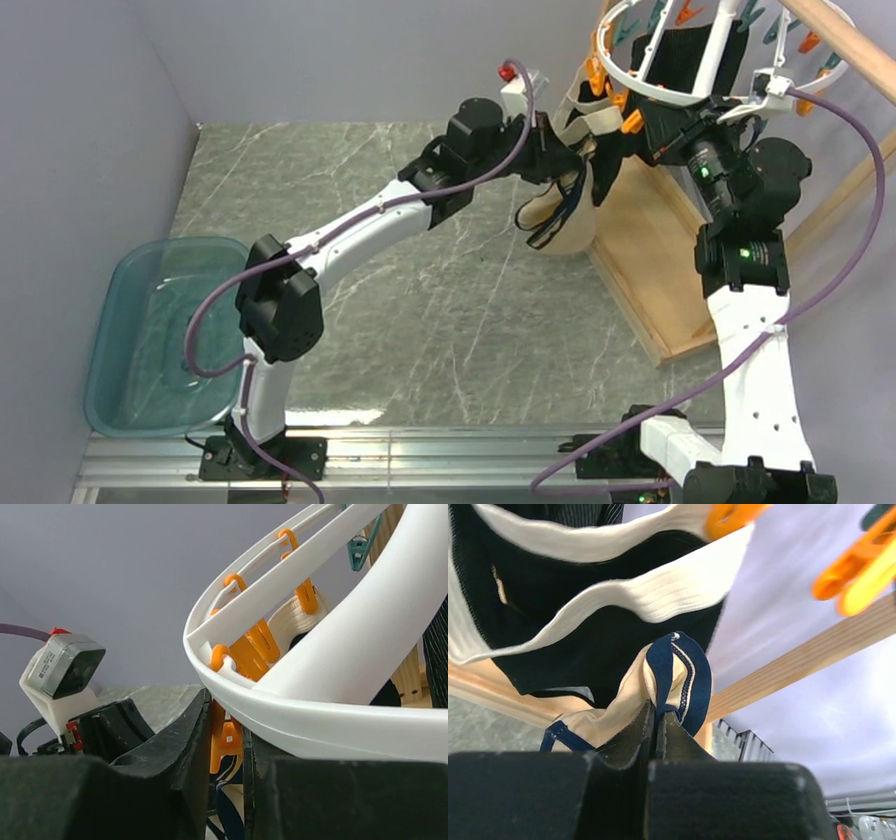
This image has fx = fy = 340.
> How far into the scene is the orange clip @ [218, 733], counting from the camera? (in centimetres) A rough figure will do.
14 cm
> Can you tell me which is farther away, pixel [79, 636] or pixel [169, 531]?
pixel [169, 531]
> Give me the range from the camera to pixel [323, 713]. (in centimetres) A rough figure will do.
8 cm
> What's the range from the camera to pixel [394, 755]? (in centimetres) A rough figure will do.
7 cm
> What's the distance from my viewpoint to pixel [279, 534]? (in centimetres) A rough figure will do.
26 cm
> From the viewpoint of this shot, is pixel [21, 665] under 120 cm away? Yes or no?
yes
